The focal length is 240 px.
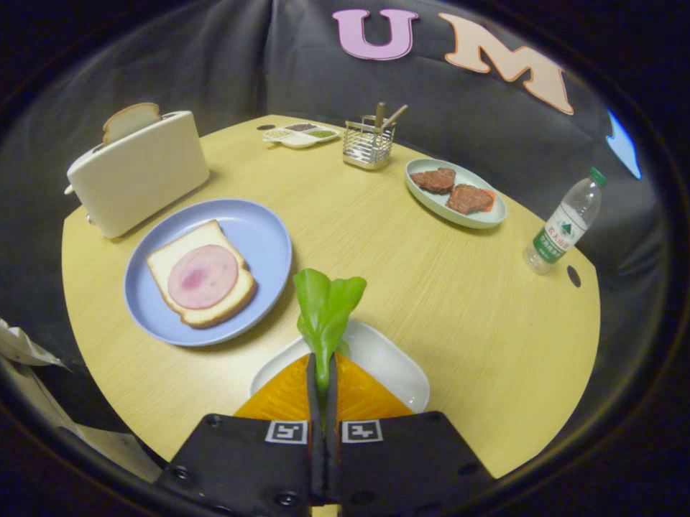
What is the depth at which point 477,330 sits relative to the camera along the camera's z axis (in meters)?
0.243

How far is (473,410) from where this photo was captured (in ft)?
0.586

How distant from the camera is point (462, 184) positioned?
1.287ft

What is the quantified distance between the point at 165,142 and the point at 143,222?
15.5 centimetres

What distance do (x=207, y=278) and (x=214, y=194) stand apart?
21.1 centimetres

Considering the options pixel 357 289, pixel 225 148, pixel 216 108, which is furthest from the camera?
pixel 216 108

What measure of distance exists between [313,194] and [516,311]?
1.205 ft

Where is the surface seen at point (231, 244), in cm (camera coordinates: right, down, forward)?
(-12.8, -1.9, 24.4)

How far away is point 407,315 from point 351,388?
165 millimetres

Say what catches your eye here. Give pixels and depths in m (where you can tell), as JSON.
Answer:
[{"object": "blue plate", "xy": [262, 237], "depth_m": 0.272}, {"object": "bread slice", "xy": [131, 120]}, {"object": "leafy greens", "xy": [325, 309], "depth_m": 0.143}, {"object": "white tray", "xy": [392, 362], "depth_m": 0.197}, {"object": "bench", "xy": [435, 287], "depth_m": 0.276}, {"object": "toaster", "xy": [138, 172], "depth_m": 0.207}]

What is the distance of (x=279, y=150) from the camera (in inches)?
17.76

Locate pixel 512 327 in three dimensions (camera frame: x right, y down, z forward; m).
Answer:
(0.228, 0.101, 0.246)

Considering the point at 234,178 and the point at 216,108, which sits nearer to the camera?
the point at 234,178

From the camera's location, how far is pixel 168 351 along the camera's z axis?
17.7cm

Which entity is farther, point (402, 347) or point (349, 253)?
point (349, 253)

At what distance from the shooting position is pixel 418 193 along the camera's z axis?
35.4cm

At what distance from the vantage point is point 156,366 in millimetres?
162

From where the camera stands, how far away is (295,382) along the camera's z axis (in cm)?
10.3
